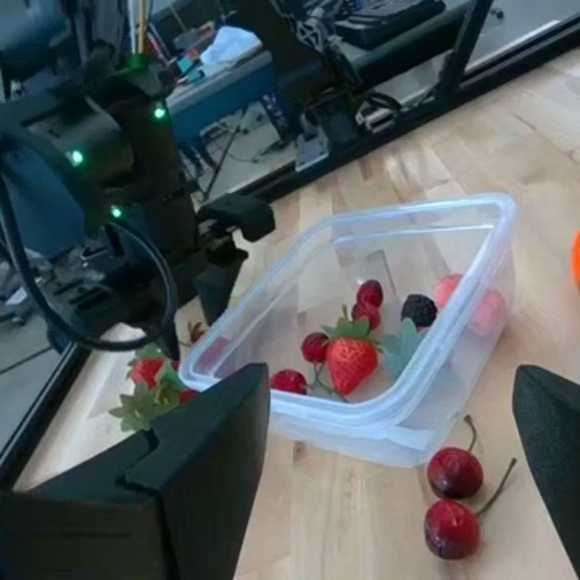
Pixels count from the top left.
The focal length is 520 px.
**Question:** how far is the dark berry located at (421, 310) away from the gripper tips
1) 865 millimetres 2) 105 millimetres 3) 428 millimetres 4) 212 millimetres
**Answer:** 4

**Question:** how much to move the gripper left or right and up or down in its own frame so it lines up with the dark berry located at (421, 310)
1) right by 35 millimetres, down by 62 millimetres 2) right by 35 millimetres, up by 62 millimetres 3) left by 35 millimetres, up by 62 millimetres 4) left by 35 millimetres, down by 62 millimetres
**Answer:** 1

